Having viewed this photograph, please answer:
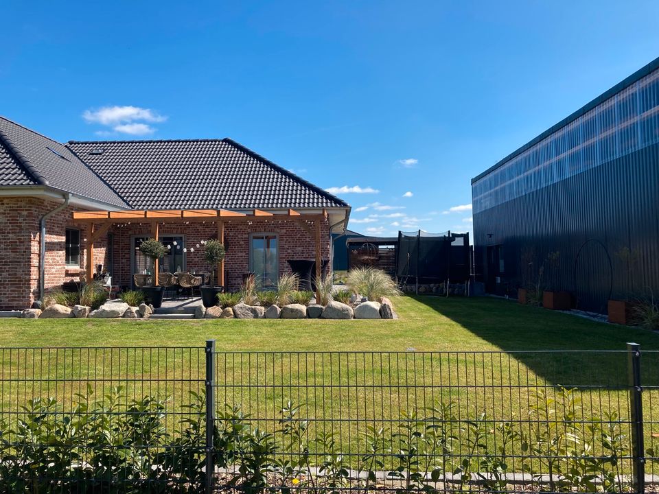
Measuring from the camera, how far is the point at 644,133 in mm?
9984

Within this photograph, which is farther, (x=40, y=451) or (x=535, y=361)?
(x=535, y=361)

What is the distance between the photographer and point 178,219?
479 inches

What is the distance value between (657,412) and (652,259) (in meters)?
7.23

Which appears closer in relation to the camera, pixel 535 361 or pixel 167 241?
pixel 535 361

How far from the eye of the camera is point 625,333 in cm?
859

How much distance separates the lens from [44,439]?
260 cm

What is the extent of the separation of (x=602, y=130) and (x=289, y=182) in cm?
947

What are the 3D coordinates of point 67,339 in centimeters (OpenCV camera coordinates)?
(-447, 158, 770)

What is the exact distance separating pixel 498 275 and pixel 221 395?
56.7 feet

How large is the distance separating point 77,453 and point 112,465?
235mm

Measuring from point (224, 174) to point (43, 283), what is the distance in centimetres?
723

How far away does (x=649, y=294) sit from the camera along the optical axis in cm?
979

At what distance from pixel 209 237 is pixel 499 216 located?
12347 millimetres

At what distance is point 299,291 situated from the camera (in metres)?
11.0

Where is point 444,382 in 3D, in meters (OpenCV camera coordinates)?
(1.32, 1.55, 5.16)

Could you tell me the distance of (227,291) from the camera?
1451cm

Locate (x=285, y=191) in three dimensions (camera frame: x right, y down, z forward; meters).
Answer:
(-1.50, -1.87, 15.23)

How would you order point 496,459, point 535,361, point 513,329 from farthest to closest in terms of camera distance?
point 513,329, point 535,361, point 496,459

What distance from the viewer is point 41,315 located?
403 inches

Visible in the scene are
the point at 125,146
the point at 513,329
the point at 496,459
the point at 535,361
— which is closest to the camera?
the point at 496,459

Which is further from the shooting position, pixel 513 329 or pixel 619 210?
pixel 619 210

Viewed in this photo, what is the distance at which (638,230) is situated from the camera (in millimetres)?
10242
